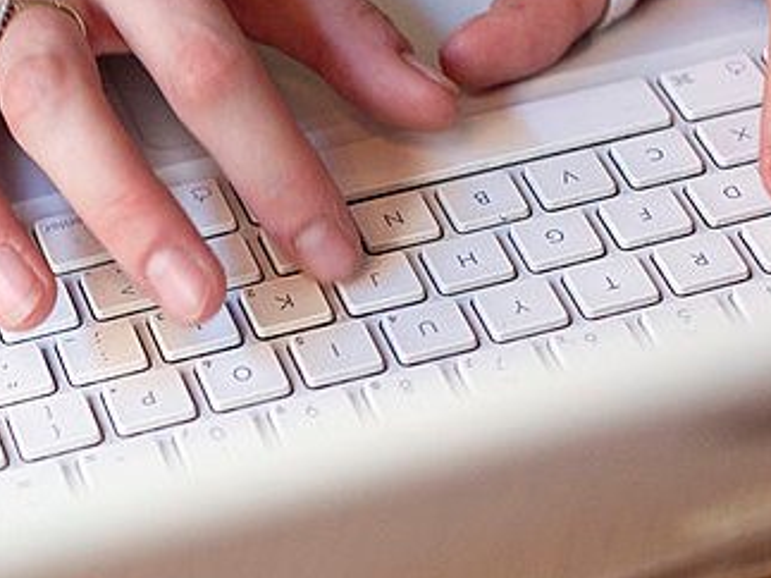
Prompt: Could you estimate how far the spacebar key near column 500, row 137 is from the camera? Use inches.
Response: 27.1

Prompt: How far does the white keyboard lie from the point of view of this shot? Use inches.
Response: 25.3

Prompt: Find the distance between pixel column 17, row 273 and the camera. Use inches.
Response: 25.3

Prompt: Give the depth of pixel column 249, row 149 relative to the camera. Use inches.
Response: 26.1

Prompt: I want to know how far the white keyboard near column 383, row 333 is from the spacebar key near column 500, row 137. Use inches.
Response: 2.7

